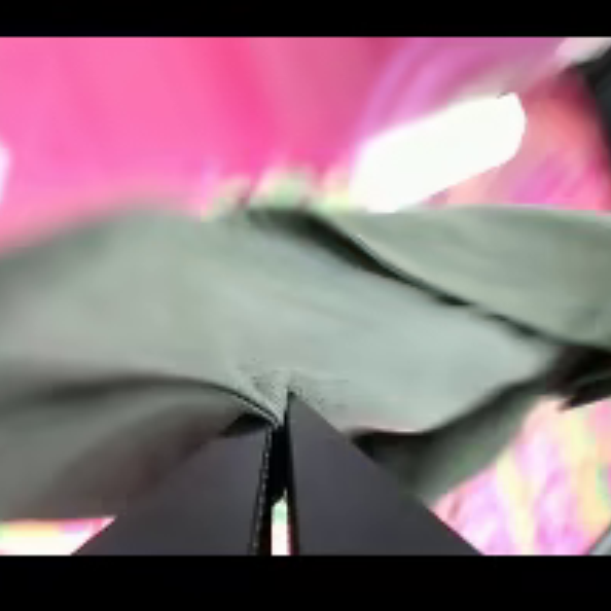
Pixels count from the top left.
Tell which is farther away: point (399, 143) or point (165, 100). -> point (399, 143)
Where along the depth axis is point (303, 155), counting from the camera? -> 66.6 centimeters
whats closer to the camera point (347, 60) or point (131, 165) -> point (131, 165)
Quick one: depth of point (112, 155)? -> 56.0 centimeters
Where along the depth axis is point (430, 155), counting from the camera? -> 75.5 centimeters
